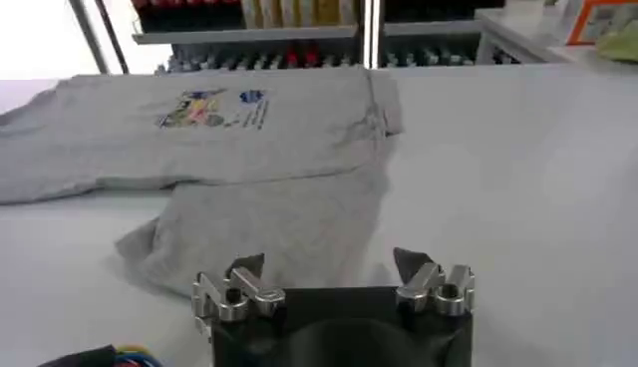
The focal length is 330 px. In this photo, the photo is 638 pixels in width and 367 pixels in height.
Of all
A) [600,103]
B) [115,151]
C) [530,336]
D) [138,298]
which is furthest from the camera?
[600,103]

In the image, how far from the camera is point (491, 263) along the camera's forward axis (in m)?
0.236

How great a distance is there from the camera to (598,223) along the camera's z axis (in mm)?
262

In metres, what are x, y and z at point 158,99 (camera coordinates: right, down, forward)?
(-0.261, -0.143, 0.520)

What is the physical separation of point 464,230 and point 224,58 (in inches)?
58.00

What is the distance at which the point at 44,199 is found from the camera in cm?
32.0

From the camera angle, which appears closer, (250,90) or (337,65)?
(250,90)

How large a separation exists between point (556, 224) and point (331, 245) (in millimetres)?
182

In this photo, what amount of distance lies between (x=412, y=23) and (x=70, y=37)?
2.054m

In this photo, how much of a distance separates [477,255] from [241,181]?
219 mm

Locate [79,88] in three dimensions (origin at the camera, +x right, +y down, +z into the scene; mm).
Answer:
(-434, -181, 582)

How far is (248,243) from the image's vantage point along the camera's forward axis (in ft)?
0.862

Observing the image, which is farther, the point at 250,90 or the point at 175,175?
the point at 250,90

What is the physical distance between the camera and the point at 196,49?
1.534 metres

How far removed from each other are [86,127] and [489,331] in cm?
52.1

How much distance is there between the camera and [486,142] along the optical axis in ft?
1.223

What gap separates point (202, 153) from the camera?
0.374 metres

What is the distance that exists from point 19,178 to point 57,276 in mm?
177

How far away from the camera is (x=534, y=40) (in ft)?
2.383

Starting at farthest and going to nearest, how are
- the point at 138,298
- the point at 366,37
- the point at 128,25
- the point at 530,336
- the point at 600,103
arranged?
the point at 128,25 → the point at 366,37 → the point at 600,103 → the point at 138,298 → the point at 530,336

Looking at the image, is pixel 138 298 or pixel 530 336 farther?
pixel 138 298

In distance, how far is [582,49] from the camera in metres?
0.652

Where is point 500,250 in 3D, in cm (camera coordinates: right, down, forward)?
(13.3, 4.5, 24.5)
